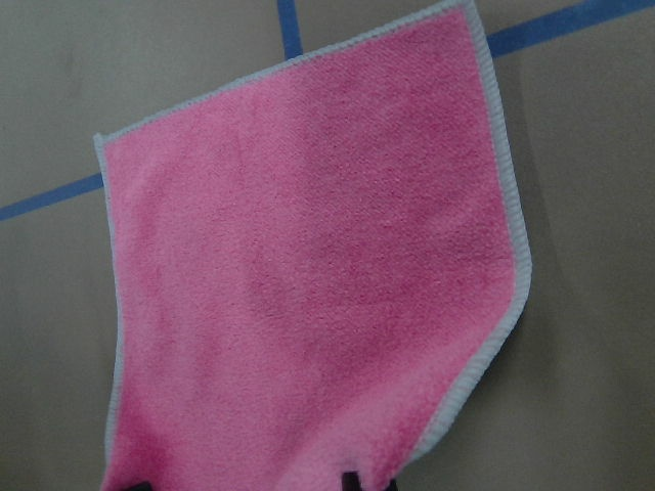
The depth of the spot at pixel <277, 95> exceeds that of the spot at pixel <555, 333> by 5.8 cm.
The camera sees the spot at pixel <328, 178> at a depth of 22.9 cm.
The spot at pixel <107, 218> has a depth from the camera of 30.8 cm.
